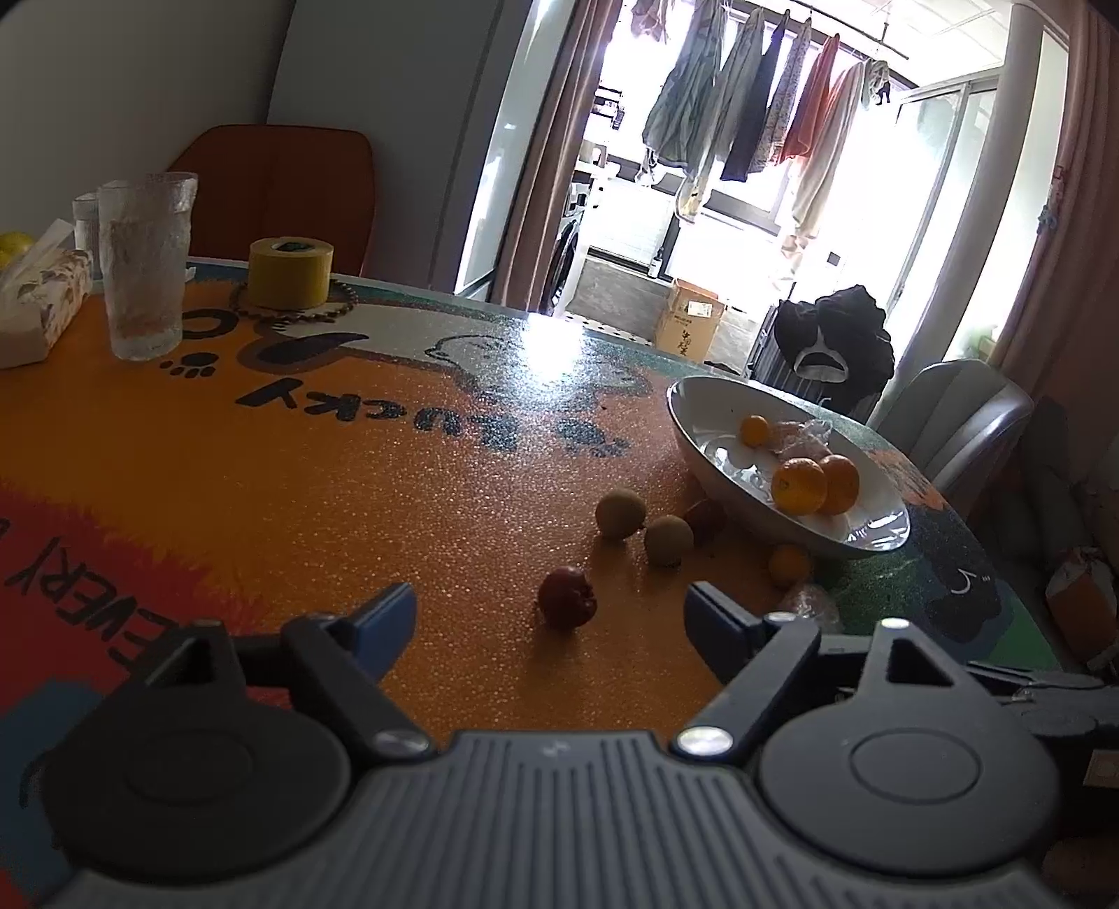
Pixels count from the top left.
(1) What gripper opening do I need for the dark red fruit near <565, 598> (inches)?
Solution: The width across the dark red fruit near <565, 598> works out to 0.9 in.
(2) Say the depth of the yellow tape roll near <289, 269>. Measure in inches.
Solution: The yellow tape roll near <289, 269> is at a depth of 14.8 in.
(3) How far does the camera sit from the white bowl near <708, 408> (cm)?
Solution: In this image, the depth of the white bowl near <708, 408> is roughly 39.5 cm.
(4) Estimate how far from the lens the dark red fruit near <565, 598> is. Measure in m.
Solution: The distance from the camera to the dark red fruit near <565, 598> is 0.201 m.
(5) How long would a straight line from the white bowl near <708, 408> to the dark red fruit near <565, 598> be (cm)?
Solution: The segment joining the white bowl near <708, 408> and the dark red fruit near <565, 598> has a length of 24.7 cm.
